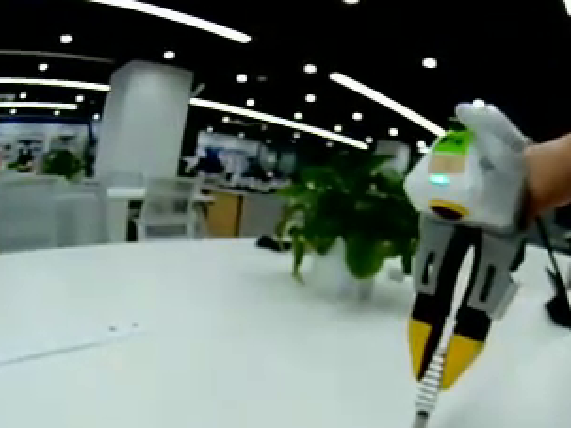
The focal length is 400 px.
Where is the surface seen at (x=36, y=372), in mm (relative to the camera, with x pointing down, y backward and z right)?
(151, -361, -288)

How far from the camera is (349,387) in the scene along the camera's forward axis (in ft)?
1.382

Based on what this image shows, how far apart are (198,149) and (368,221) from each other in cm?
579.2

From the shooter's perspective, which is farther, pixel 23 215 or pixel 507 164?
pixel 23 215

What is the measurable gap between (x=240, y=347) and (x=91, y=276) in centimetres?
42.1

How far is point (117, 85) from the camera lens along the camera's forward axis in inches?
209.92

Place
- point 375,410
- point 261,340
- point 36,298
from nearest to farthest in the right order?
point 375,410 → point 261,340 → point 36,298

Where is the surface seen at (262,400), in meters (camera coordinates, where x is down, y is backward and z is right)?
(0.187, -0.375, -0.027)

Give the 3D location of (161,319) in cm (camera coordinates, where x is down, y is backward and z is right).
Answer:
(14.7, -56.4, -18.9)

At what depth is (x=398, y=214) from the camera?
0.722 metres

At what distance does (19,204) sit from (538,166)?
1440 millimetres

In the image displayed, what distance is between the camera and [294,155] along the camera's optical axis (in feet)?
20.656

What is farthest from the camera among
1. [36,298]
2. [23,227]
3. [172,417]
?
[23,227]

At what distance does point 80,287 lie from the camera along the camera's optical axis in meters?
0.662

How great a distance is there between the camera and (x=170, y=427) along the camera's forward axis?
310mm

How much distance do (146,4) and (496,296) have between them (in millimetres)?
4051

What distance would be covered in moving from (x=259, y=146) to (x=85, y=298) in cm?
581.3

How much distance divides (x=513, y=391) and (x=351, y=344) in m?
0.247

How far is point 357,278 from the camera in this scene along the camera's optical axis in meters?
0.723

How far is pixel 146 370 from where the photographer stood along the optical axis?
408 mm

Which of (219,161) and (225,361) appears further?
(219,161)

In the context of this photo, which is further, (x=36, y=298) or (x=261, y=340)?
(x=36, y=298)

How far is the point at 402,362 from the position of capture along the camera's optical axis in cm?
50.0
